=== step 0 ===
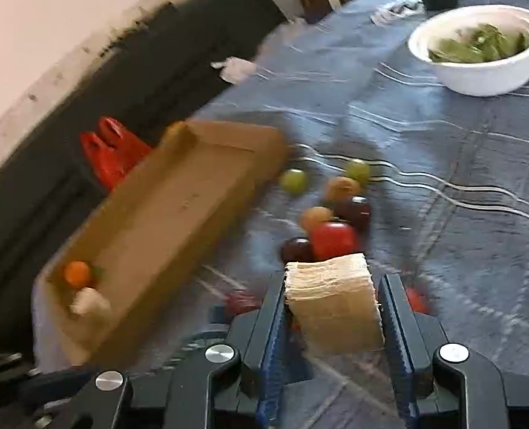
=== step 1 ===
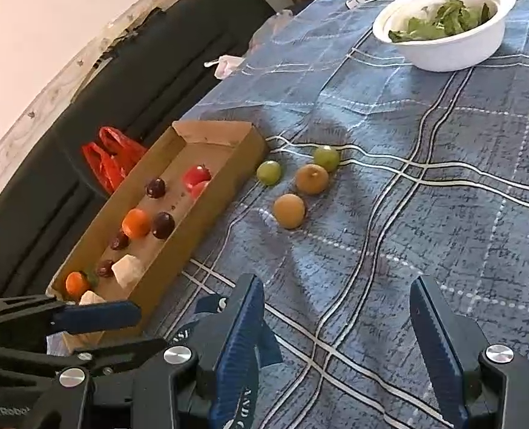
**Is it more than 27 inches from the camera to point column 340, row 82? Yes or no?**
no

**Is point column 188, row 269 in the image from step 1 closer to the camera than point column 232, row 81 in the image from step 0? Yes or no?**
yes

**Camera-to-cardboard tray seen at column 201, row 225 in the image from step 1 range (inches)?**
14.1

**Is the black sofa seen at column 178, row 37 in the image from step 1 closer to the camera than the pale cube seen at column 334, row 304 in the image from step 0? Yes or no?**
no

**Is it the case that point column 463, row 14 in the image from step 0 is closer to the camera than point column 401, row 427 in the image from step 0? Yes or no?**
no

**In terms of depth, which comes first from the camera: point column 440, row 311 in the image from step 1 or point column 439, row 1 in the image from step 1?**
point column 440, row 311 in the image from step 1

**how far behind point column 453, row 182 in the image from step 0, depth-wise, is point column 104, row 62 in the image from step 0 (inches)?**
42.1

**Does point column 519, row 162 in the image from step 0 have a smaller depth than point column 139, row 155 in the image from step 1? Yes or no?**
yes

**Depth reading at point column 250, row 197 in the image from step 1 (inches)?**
14.2

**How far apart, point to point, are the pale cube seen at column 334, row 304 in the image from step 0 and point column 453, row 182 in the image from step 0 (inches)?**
7.9

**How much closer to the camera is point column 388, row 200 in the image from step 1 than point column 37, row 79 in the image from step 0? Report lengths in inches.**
39.2

